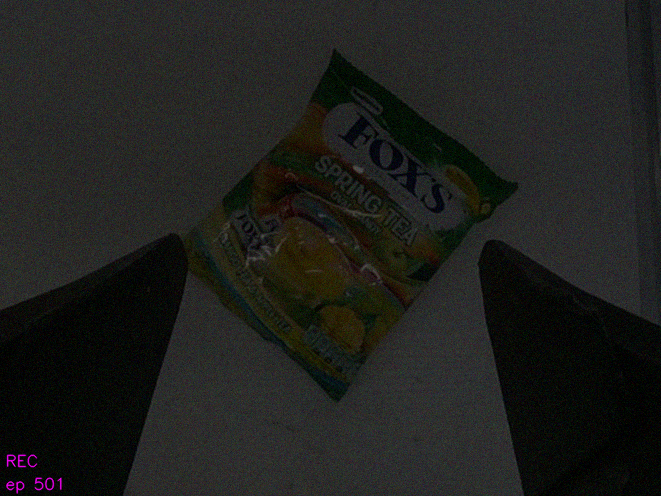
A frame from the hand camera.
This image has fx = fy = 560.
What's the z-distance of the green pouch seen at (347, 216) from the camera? 31.8 centimeters.
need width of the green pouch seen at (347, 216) 15.9 centimeters.
